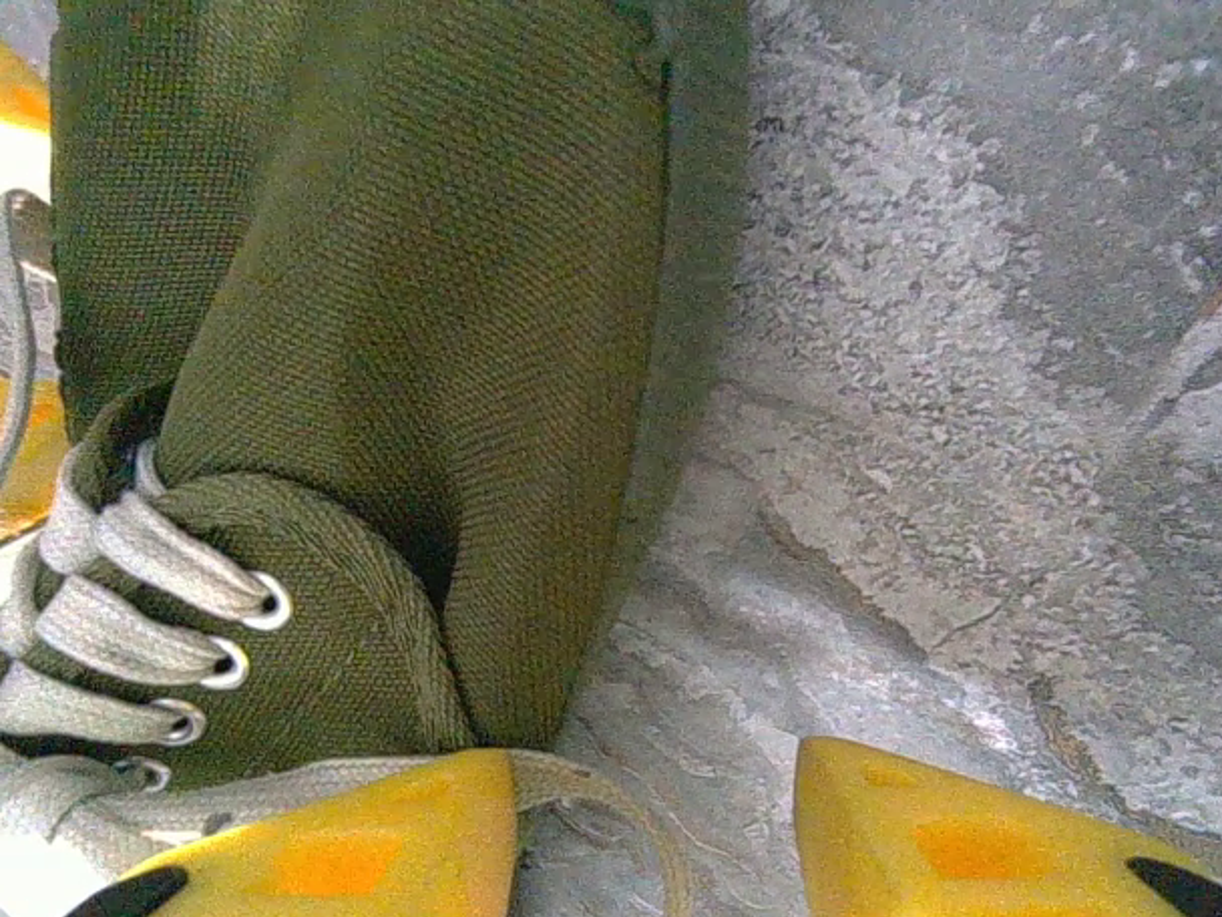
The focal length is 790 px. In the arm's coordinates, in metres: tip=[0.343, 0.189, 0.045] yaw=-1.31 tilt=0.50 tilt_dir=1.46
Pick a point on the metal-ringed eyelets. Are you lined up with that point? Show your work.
Metal-ringed eyelets: at (266, 600)
Going straight down, the gripper lands at: (744, 666)
Gap right in the image: about -0.040 m
Gap up in the image: about 0.023 m
Image right, in the arm's axes = (cos(yaw), sin(yaw)) = (cos(-1.31), sin(-1.31)) = (0.258, -0.966)
Image up, in the arm's axes = (-sin(yaw), cos(yaw)) = (0.966, 0.258)
Move = gap right * image right + gap up * image up = -0.040 * (0.258, -0.966) + 0.023 * (0.966, 0.258) = (0.012, 0.045) m
Goal = tip + move = (0.343, 0.189) + (0.012, 0.045) = (0.355, 0.234) m
Distance to move = sqrt(0.012^2 + 0.045^2) = 0.047 m
Lined up (within 0.02 m)? 0.047 >= 0.02, so no
